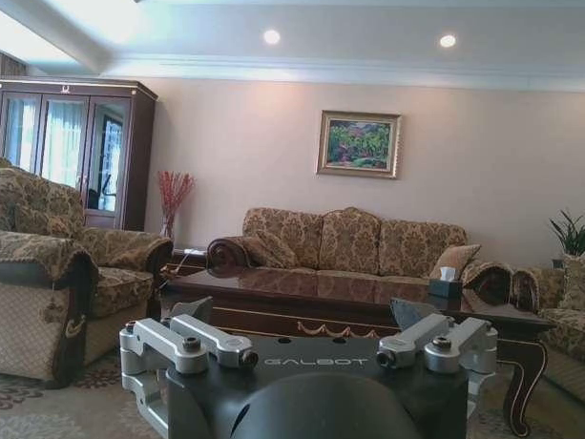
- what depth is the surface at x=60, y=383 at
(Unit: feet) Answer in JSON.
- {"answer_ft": 5.3}
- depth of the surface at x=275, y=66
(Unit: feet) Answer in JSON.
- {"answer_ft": 12.7}
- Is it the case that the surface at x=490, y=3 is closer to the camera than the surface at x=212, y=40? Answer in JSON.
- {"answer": true}
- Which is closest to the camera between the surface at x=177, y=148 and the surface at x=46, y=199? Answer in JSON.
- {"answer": "surface at x=46, y=199"}
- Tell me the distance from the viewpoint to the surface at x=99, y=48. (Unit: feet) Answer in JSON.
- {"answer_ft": 12.9}
